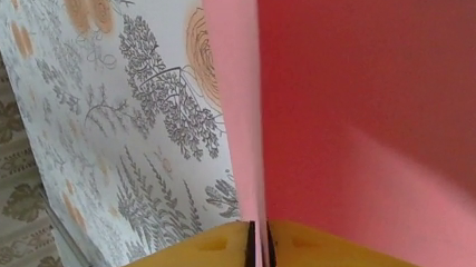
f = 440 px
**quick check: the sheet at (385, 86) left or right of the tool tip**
right

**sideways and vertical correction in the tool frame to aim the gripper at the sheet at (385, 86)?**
right: 1.2 in / up: 1.0 in

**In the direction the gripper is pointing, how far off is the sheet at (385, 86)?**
0.8 in

